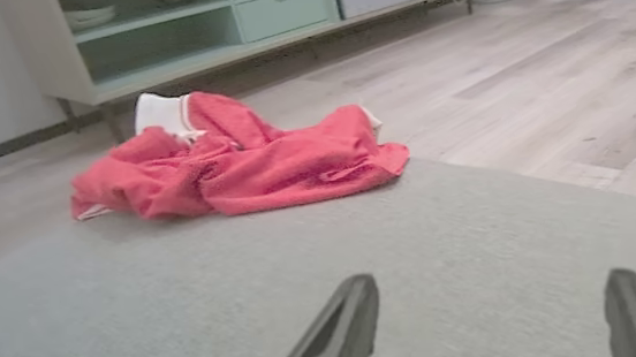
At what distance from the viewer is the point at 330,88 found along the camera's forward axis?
2.22 m

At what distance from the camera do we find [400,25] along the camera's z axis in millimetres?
3091

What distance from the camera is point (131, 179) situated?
1.649 feet

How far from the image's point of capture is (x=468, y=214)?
393 mm

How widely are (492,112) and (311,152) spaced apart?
130.1 centimetres

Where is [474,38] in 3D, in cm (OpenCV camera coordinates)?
(68.7, -63.4, 254.2)

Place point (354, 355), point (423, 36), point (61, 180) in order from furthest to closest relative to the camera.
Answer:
1. point (423, 36)
2. point (61, 180)
3. point (354, 355)

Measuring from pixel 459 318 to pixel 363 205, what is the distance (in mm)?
174

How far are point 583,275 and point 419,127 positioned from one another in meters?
1.39

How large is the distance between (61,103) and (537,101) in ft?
5.21

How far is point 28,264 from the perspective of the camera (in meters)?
0.51

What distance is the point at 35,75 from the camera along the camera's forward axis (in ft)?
7.14

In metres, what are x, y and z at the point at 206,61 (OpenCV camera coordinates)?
(-0.359, -0.393, 2.183)

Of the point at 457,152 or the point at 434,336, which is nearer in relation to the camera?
the point at 434,336

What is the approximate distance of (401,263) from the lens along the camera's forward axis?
0.35 m

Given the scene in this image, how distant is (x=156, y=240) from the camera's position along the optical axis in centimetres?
47.9

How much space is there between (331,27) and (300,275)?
2211 mm

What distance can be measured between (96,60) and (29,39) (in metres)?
0.20

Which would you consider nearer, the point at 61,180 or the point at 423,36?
the point at 61,180

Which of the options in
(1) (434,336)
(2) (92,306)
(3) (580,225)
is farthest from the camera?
(2) (92,306)

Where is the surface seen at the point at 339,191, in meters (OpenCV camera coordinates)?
(0.017, 0.011, 0.468)

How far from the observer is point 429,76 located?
6.925 feet
